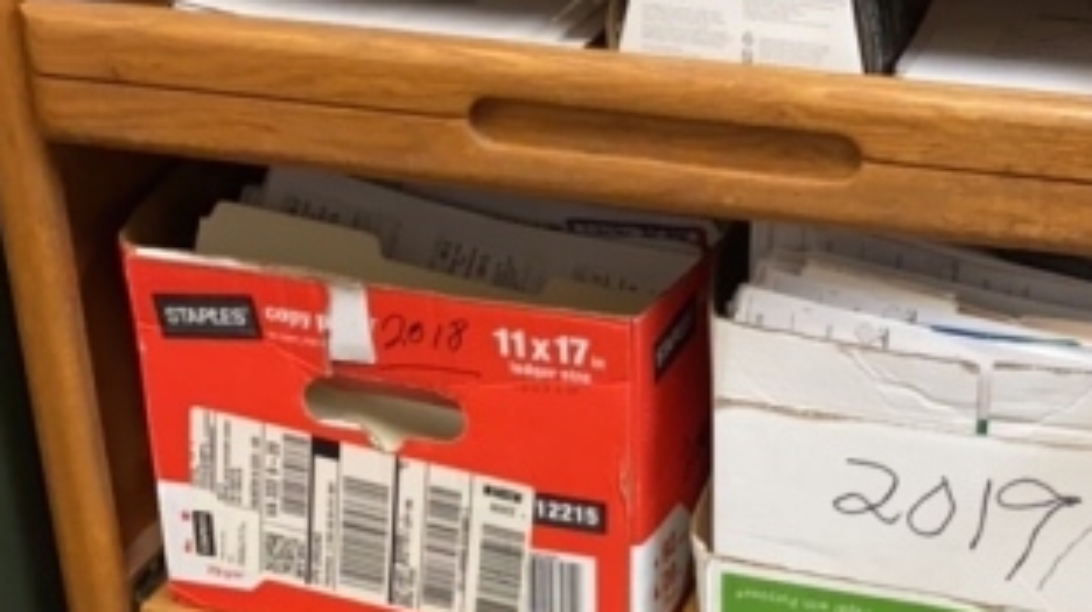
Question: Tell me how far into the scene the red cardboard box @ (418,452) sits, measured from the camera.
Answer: about 1.63 m

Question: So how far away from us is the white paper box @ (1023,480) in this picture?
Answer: about 1.53 m

